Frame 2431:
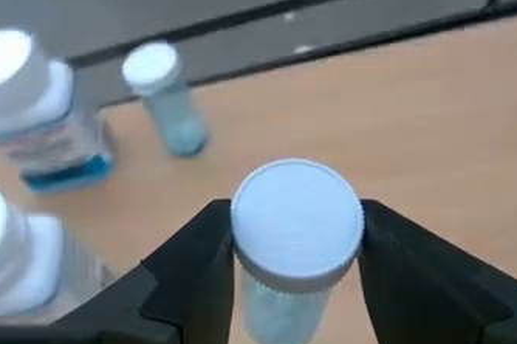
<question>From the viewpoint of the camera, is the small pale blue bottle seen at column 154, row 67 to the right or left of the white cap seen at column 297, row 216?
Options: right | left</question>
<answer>left</answer>
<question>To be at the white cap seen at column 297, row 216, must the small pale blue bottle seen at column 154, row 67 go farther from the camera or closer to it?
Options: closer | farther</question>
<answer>closer</answer>
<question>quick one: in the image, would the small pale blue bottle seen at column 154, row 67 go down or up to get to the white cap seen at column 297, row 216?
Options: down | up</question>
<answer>down</answer>
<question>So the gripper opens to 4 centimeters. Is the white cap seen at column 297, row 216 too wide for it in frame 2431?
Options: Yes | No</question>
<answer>No</answer>
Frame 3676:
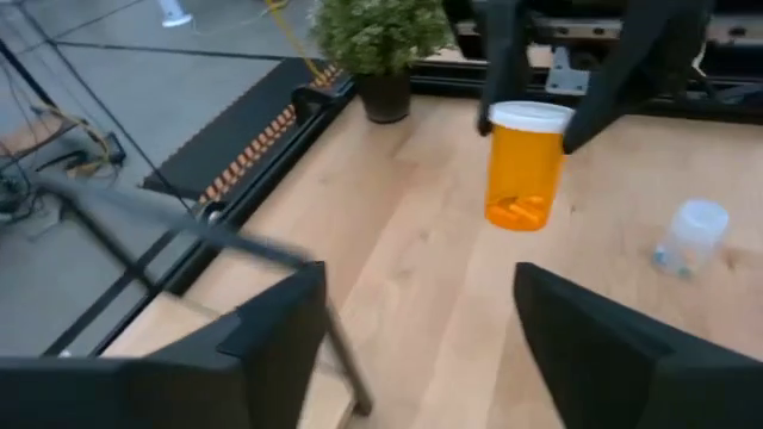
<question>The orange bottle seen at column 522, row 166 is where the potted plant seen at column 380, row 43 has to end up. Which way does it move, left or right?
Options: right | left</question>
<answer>right</answer>
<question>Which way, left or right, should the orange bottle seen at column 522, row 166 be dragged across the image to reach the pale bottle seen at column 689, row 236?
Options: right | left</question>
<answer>right</answer>
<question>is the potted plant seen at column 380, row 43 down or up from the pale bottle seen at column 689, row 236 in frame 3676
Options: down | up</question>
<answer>up</answer>
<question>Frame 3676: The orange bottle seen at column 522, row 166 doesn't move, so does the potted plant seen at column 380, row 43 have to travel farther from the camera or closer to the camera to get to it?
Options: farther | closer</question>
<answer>closer</answer>
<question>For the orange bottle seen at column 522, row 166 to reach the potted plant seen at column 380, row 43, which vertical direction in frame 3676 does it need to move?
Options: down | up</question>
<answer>up</answer>
